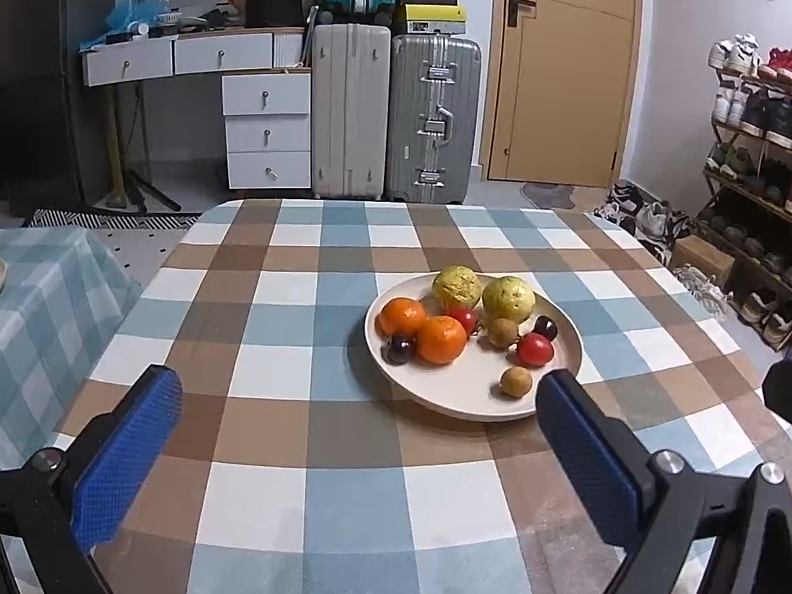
**Question:** Could you tell me the width of the large orange located at (439, 341)?
A) 41 mm B) 28 mm
**Answer:** A) 41 mm

**Question:** If you stretched a string from the cream plate located at (463, 388) straight to the large orange located at (439, 341), how long would it be?
A) 44 mm B) 91 mm C) 189 mm D) 21 mm
**Answer:** A) 44 mm

